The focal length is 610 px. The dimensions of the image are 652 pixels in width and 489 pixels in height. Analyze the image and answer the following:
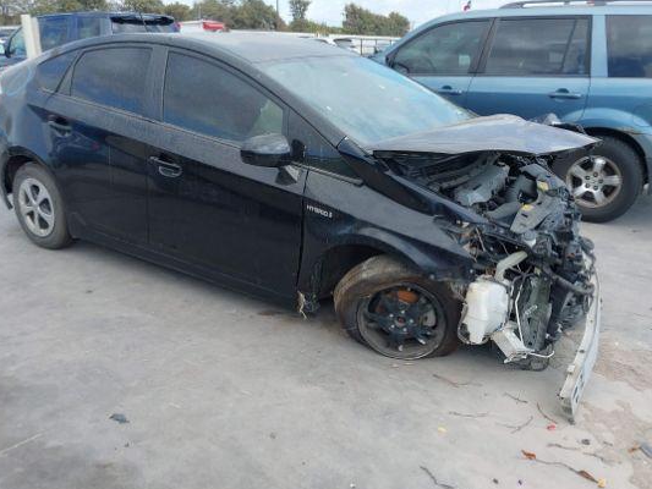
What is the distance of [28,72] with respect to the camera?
4.58 m

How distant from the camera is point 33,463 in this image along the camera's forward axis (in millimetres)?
2513

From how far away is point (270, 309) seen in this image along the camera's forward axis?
3.94m

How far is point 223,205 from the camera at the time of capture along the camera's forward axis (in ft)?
11.7

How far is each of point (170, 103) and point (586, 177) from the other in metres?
3.99

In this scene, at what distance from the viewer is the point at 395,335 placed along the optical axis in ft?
11.0

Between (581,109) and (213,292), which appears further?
(581,109)

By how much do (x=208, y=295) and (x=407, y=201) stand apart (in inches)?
66.8

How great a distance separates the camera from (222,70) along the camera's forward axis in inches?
142

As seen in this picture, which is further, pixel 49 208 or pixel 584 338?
pixel 49 208

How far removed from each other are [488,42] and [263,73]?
11.6ft

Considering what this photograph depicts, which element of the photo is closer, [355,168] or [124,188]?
[355,168]

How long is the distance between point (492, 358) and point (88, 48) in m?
3.39

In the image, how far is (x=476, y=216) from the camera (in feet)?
9.90

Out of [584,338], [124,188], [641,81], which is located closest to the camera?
[584,338]

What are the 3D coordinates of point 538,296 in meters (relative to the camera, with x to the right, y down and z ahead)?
(1.11, 0.27, 3.17)

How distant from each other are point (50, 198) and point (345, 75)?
7.77 feet

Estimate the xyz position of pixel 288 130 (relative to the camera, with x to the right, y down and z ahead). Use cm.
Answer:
(-21, -63, 333)

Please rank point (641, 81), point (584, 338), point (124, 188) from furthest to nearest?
1. point (641, 81)
2. point (124, 188)
3. point (584, 338)

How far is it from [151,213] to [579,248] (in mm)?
2567

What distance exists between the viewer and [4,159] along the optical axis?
466cm

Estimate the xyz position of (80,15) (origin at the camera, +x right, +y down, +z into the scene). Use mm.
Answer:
(-4219, -3934, 10433)

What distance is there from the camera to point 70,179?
4.27 meters
